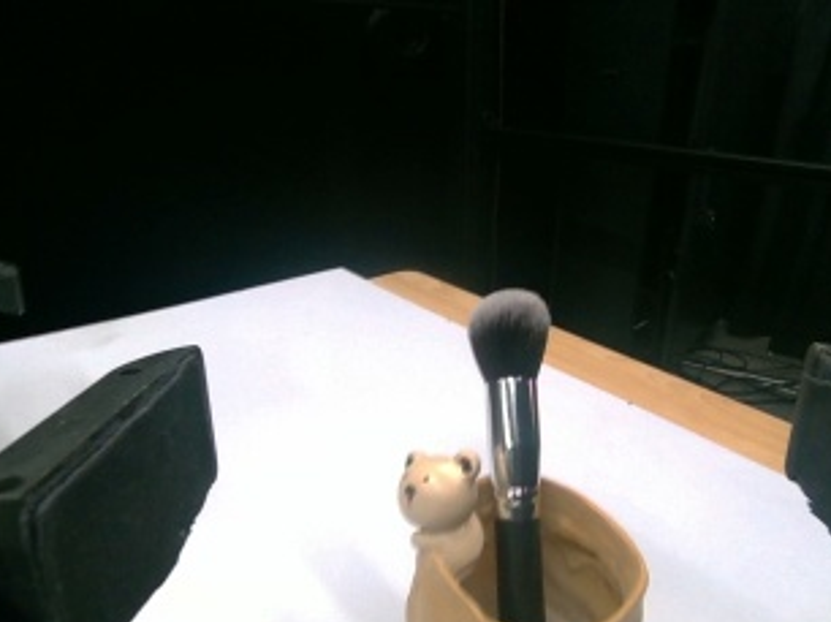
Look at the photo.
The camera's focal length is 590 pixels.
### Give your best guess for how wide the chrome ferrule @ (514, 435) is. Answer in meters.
Roughly 0.017 meters

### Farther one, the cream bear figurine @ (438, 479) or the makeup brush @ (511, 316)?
The makeup brush

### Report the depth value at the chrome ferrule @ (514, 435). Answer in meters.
Roughly 0.214 meters

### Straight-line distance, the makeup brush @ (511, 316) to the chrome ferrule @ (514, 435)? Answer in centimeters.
Roughly 4.4 centimeters

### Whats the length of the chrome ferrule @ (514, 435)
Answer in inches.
Roughly 2.0 inches

